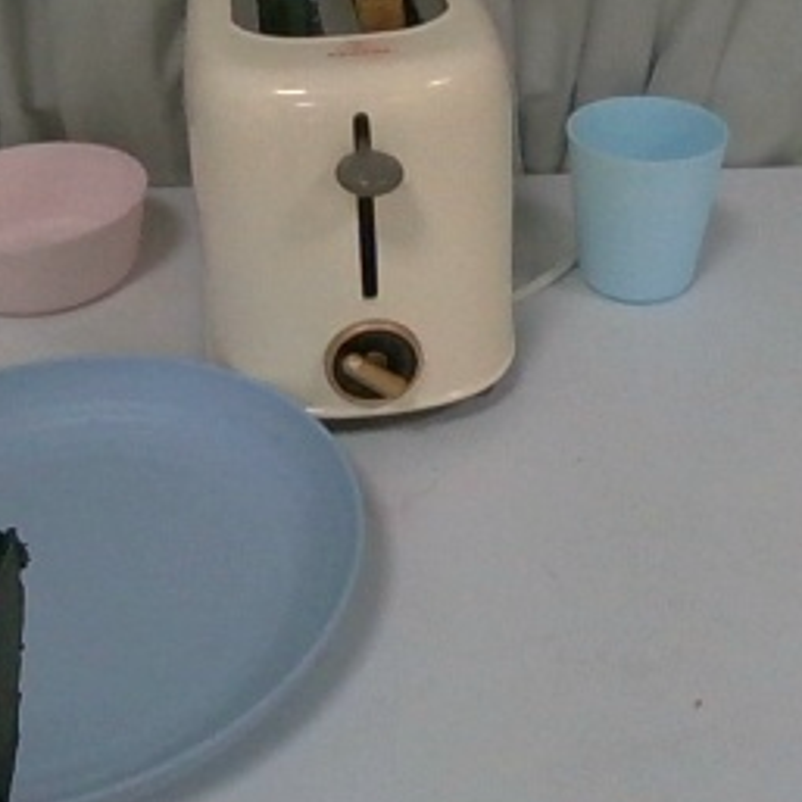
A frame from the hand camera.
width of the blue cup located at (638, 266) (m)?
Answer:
0.064 m
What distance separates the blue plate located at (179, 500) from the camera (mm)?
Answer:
492 mm
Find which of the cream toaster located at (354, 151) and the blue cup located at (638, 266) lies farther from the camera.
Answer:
the blue cup
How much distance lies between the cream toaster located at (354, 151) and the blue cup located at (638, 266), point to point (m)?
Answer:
0.195 m
